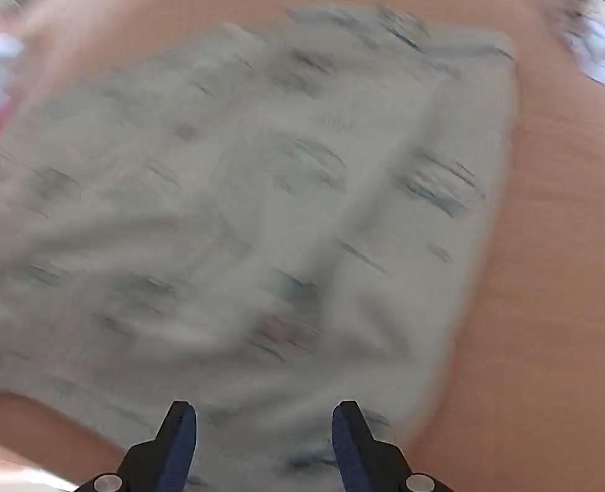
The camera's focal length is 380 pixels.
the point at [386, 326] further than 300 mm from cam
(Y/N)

N

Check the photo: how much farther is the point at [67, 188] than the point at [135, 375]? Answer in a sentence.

The point at [67, 188] is 92 mm farther back.

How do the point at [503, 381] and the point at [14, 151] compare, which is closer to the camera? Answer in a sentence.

The point at [503, 381] is the nearer one.

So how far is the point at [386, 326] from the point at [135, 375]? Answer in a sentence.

They're about 93 mm apart.

